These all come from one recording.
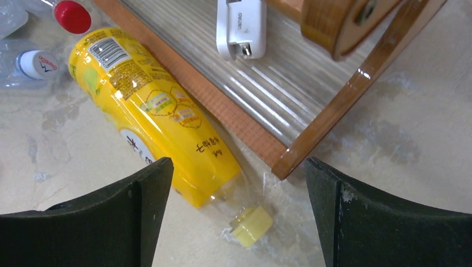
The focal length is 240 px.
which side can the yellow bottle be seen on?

Left

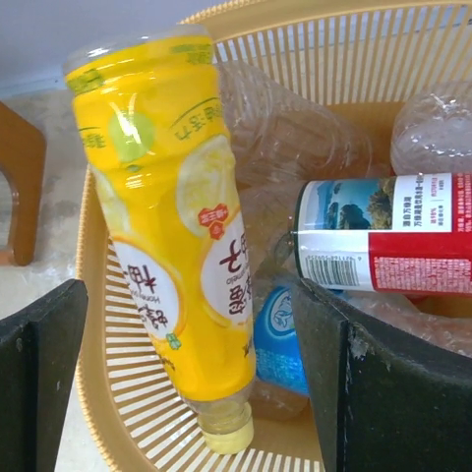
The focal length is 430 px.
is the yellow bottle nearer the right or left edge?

Left

